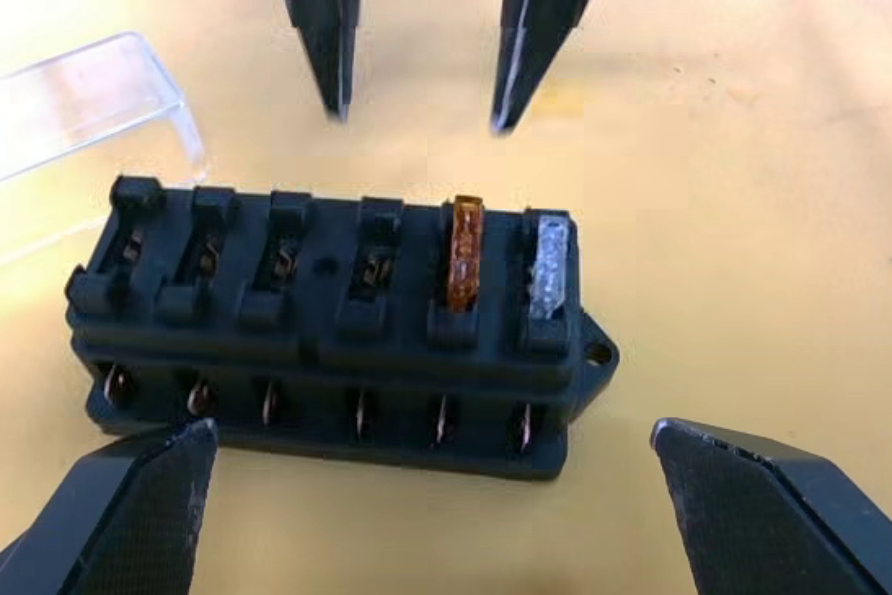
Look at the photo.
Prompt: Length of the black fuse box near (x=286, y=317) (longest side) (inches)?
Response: Somewhere around 4.1 in.

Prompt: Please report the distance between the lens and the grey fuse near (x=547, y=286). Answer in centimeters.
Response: Roughly 10.8 cm from the viewpoint.

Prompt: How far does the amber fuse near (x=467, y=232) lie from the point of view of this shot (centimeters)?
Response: The camera is 11.2 cm from the amber fuse near (x=467, y=232).

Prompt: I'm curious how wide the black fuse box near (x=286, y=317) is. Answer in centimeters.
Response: I'd put it at 4.9 cm.

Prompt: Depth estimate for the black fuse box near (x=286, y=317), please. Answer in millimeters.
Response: I'd say 112 mm.

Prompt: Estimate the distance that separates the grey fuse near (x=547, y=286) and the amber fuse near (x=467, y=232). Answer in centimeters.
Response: About 1.7 cm apart.

